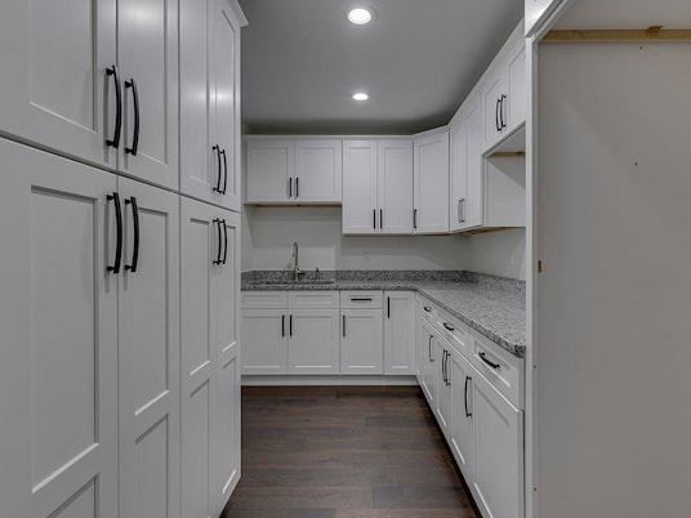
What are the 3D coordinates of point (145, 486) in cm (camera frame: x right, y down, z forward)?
(-55, 63, 113)

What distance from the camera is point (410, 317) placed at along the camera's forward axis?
375 centimetres

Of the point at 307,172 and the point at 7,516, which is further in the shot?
the point at 307,172

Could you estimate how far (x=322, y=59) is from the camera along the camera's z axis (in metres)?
2.79

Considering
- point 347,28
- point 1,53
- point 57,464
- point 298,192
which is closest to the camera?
point 1,53

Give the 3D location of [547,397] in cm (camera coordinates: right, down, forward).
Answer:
(66, 45, 132)

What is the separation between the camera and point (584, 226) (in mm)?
1334

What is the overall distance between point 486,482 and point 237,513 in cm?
115

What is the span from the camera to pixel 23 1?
705 mm

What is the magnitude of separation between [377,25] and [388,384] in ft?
9.50

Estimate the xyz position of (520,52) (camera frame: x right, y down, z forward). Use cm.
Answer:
(87, -103, 206)

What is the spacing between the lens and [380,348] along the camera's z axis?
3.77 meters

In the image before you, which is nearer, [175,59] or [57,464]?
[57,464]

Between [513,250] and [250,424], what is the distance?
7.59ft

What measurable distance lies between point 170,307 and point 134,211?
0.37 m

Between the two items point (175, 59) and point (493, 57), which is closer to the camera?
point (175, 59)

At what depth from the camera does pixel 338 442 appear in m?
2.63

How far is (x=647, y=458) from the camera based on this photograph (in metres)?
1.31

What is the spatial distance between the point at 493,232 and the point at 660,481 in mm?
2448

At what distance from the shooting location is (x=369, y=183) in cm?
407

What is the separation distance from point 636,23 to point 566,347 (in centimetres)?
104

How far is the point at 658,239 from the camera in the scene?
1.32 m

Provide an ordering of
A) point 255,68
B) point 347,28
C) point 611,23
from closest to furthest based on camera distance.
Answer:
point 611,23 < point 347,28 < point 255,68
